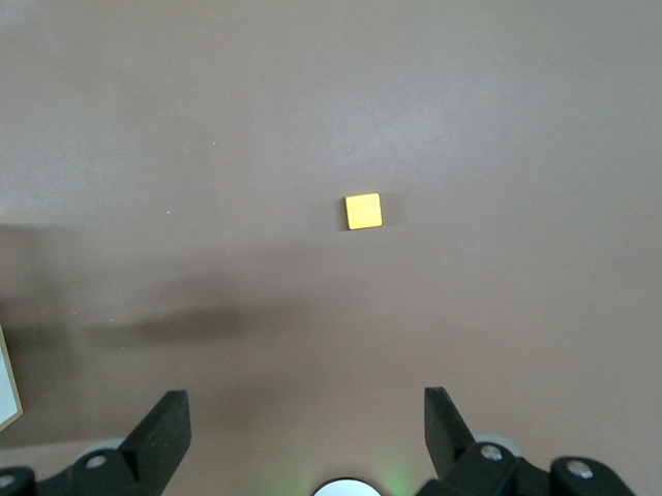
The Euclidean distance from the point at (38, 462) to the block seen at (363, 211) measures 76 cm.
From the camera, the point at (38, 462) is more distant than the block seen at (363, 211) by 11 cm.
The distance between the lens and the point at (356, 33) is 61 cm.
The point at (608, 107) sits 63 cm from the camera.
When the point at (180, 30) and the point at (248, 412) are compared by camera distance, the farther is the point at (248, 412).
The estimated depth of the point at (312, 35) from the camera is 62 cm.
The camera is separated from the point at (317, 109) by 63 cm.
